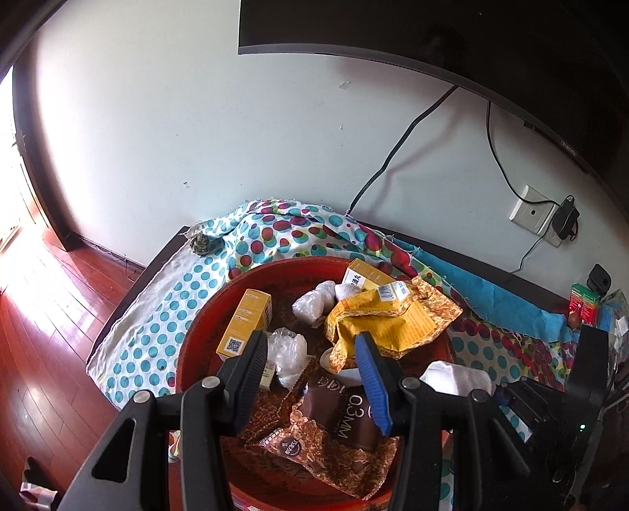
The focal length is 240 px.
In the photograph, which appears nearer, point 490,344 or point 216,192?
point 490,344

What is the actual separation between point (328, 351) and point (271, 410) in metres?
0.091

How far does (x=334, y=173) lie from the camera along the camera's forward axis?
420 millimetres

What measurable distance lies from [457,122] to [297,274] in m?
0.355

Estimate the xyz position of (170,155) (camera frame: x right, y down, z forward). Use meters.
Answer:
(-0.349, -0.292, 0.478)

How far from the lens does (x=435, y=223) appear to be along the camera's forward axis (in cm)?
42.2

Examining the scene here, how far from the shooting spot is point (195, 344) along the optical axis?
0.246 metres

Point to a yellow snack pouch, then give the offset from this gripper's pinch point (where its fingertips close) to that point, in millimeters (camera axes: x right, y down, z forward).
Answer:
(385, 318), offset (75, 12, 98)

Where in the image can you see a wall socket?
(530, 214)

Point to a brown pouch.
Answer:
(334, 424)

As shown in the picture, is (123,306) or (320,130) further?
(123,306)

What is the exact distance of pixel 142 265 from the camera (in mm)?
958

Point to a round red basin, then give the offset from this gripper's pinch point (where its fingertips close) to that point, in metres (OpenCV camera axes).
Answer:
(205, 314), offset (-0.124, 0.016, 0.131)

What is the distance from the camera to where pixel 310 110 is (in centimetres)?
34.3

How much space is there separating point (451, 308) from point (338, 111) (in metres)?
0.341

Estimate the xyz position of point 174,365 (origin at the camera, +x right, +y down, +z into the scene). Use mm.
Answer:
(-256, 177, 378)

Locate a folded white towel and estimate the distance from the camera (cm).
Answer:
(456, 377), 15.5 cm

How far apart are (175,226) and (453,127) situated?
76.6 cm

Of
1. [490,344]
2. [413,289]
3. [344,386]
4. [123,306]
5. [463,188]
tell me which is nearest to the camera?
[344,386]

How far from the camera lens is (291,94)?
0.328 metres

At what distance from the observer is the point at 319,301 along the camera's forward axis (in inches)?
11.25

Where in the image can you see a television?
(432, 31)

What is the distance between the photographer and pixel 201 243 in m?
0.538
